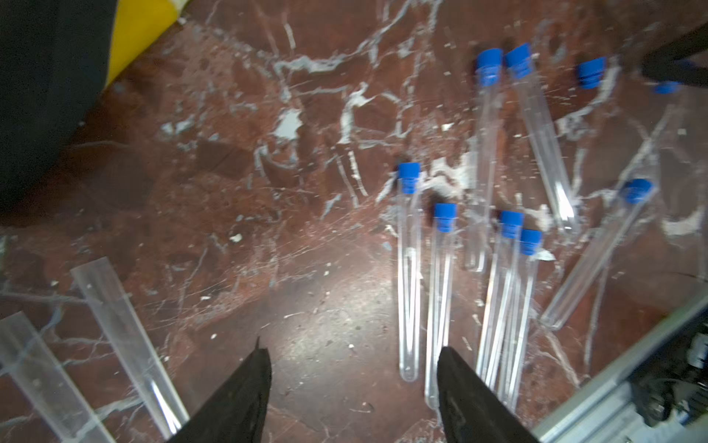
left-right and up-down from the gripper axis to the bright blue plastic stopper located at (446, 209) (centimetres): right 7 / up 1
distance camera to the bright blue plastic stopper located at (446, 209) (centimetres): 18
